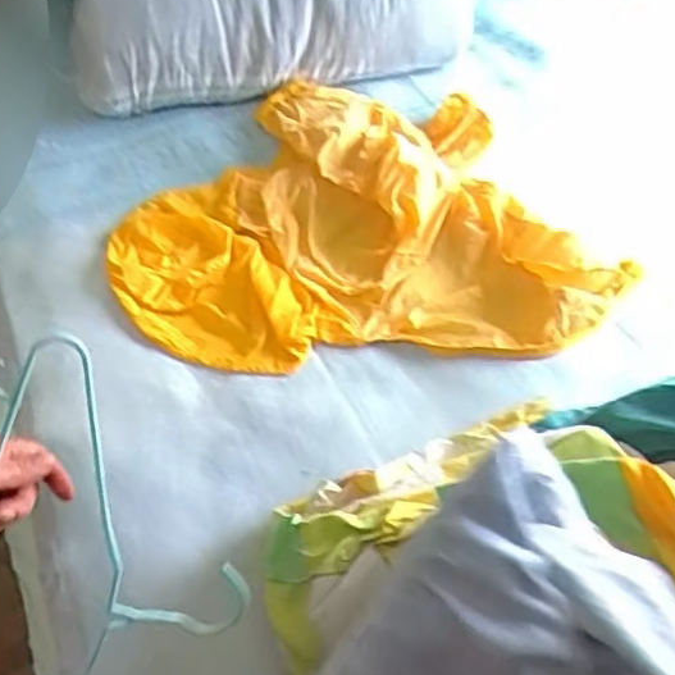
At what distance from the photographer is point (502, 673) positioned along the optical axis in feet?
1.532

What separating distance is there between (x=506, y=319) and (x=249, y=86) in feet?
1.828

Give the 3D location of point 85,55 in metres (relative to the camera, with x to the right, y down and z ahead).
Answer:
(-0.406, -0.453, 1.217)

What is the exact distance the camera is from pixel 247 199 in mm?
1024

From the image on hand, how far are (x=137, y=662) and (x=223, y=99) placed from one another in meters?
0.839

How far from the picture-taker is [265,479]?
80.0cm

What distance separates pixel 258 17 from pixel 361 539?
861 mm

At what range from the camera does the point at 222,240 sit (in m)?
0.995

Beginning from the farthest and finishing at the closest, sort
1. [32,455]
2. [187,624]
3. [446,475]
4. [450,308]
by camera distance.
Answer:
[450,308]
[446,475]
[187,624]
[32,455]

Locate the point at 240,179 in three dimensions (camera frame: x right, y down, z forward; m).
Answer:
(-0.135, -0.219, 1.046)

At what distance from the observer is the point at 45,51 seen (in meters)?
1.308

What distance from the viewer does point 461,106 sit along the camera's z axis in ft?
3.551

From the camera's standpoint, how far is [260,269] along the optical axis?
0.952 meters

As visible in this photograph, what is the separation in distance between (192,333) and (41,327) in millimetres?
202

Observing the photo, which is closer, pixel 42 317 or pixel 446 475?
pixel 446 475

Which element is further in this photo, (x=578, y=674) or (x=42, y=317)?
(x=42, y=317)

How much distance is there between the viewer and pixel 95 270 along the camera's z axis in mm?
977

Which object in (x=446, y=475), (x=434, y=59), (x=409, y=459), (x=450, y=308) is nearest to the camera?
(x=446, y=475)

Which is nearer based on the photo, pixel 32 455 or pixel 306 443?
pixel 32 455

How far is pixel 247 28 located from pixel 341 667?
0.958 meters

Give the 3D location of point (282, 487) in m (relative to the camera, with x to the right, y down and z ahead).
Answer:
(-0.059, 0.160, 0.800)

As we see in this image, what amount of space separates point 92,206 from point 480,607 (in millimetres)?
842

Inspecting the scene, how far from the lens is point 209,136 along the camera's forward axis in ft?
3.756
